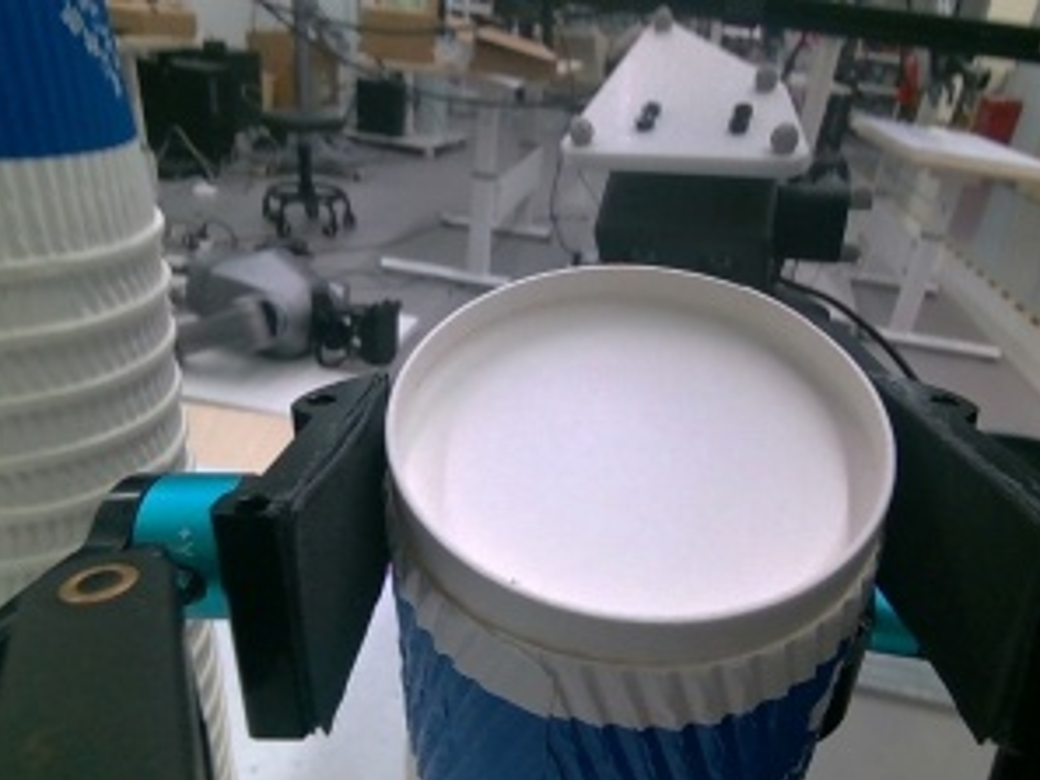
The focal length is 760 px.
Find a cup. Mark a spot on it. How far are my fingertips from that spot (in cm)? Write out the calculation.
Where the fingertips would meet: at (627, 461), depth ≈ 11.2 cm
Cup: at (642, 431), depth ≈ 9.2 cm
Forward = object depth − fingertip depth = 9.2 − 11.2 = -2.0 cm
Right of the fingertips ≈ 0.0 cm
Down from the fingertips ≈ -0.5 cm
Distance = √(forward² + right² + down²) = √((-2.0)² + 0.0² + (-0.5)²) = 2.1 cm
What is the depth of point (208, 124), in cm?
344.9
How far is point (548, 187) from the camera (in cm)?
336.1
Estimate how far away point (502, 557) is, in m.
0.079
